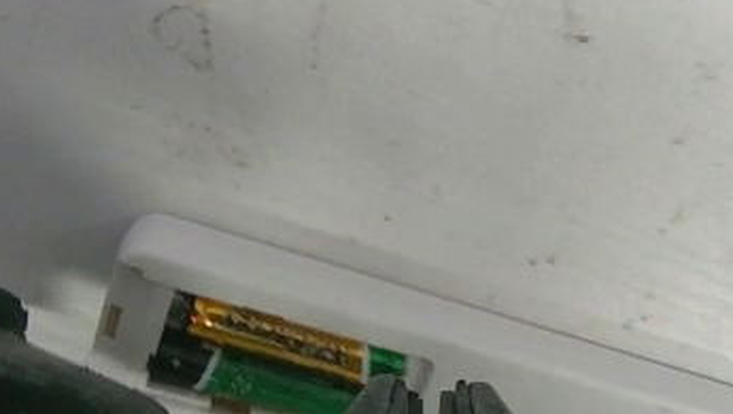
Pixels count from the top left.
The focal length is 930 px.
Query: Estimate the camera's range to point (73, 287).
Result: Somewhere near 7.4 inches.
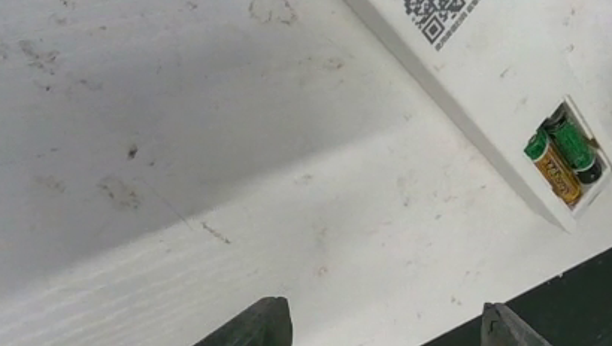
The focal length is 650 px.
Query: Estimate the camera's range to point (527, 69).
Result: Somewhere near 7.3 inches.
